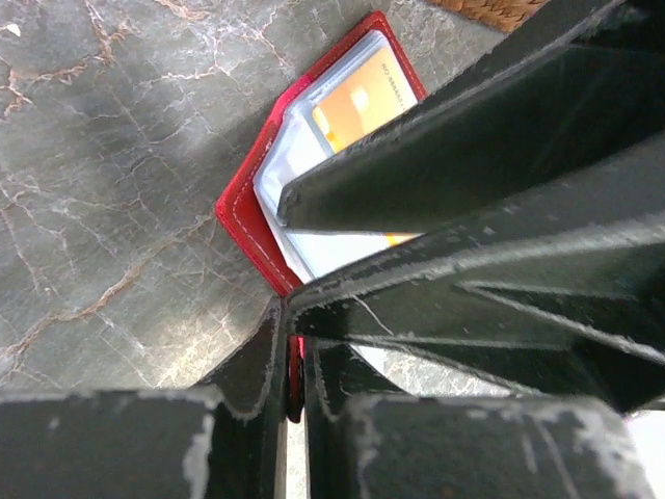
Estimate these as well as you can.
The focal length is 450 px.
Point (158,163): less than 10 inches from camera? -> Yes
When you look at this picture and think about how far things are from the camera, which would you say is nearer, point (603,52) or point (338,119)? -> Point (603,52)
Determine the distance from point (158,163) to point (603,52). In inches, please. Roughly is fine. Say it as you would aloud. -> Five inches
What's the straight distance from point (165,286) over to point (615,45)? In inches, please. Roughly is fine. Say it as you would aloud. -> Six inches
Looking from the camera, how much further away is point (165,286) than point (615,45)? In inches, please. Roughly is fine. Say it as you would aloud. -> Three inches
